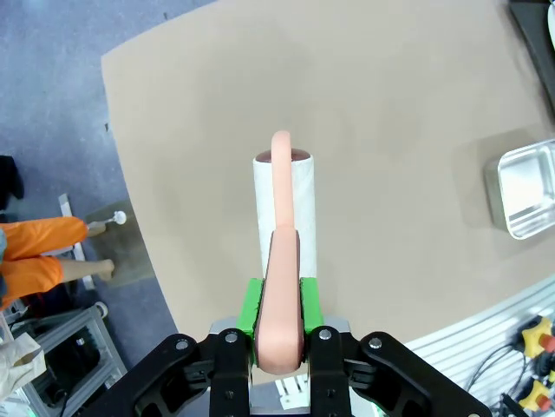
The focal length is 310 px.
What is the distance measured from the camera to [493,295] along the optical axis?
427 millimetres

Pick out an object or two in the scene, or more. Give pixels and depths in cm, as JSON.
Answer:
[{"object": "bare table", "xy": [364, 95], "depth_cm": 41.4}, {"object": "white roller", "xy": [303, 208], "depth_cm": 21.0}, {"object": "pan", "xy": [525, 192], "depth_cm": 40.9}]

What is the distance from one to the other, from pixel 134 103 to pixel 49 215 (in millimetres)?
1434

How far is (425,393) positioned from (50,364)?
1653mm

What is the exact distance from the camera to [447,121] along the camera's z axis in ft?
1.343

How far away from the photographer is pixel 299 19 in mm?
409

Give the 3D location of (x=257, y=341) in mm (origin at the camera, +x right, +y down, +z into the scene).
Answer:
(-8, 49, 114)

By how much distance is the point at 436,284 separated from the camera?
1.416ft

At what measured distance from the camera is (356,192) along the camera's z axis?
42.8 cm

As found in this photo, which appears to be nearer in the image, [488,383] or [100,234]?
[488,383]

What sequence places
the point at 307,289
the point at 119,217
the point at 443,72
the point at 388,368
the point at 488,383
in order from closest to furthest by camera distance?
the point at 388,368 < the point at 307,289 < the point at 443,72 < the point at 488,383 < the point at 119,217

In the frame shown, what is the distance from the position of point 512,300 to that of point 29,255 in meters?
1.456

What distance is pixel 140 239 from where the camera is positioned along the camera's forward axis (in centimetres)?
138.7

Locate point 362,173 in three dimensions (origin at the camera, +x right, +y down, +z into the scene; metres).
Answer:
(0.119, -0.056, 0.425)

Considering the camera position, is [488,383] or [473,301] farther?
[488,383]

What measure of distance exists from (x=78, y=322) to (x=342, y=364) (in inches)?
59.99

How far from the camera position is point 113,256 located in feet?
4.619

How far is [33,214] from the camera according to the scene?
1.427 metres
